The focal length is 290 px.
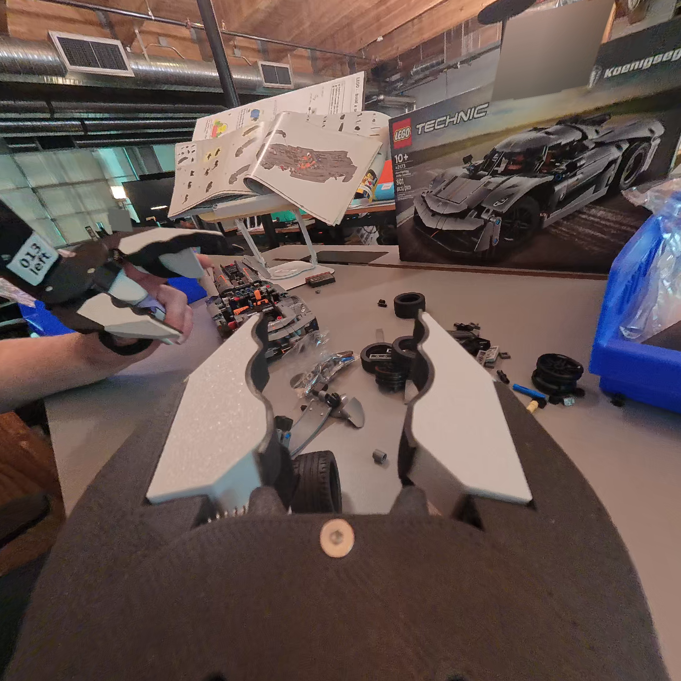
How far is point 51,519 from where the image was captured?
681 millimetres

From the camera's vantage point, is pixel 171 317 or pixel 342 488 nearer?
pixel 342 488

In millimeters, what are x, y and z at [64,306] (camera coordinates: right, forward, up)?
(-246, 254, 30)

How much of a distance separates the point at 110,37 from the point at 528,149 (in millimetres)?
6330

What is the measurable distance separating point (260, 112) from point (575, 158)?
64.3 centimetres

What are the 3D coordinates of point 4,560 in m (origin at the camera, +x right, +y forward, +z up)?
(-0.752, 0.640, -0.493)

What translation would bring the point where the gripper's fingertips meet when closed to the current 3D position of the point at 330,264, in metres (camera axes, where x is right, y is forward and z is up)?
(-0.025, 0.578, 0.180)

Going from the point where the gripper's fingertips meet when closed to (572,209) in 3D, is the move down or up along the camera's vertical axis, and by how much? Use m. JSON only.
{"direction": "up", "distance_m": 0.169}

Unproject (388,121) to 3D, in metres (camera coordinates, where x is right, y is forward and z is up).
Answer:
(0.088, 0.521, 0.400)

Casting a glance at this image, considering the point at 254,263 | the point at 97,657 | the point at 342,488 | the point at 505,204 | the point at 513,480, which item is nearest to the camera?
the point at 97,657

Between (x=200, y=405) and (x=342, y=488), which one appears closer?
(x=200, y=405)

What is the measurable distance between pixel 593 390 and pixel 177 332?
338 millimetres

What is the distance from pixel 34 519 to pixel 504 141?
2.715 feet

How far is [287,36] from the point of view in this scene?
488.4 centimetres

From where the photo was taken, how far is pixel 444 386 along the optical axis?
0.286ft

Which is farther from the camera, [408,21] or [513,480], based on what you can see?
[408,21]

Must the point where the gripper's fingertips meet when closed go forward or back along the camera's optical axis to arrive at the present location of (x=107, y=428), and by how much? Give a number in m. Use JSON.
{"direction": "forward", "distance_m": 0.148}

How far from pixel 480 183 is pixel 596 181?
148 millimetres

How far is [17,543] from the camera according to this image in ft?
2.13

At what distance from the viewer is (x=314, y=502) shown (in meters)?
0.15

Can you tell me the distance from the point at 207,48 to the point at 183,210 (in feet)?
20.40

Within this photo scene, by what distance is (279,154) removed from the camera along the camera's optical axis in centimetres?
55.2

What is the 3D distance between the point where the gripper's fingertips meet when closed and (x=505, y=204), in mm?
445

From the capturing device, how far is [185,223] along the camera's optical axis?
7.345 ft

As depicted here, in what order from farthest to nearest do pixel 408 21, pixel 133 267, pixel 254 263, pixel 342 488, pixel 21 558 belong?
pixel 408 21, pixel 21 558, pixel 254 263, pixel 133 267, pixel 342 488

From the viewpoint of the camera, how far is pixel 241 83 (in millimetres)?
4726

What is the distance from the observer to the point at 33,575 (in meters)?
0.31
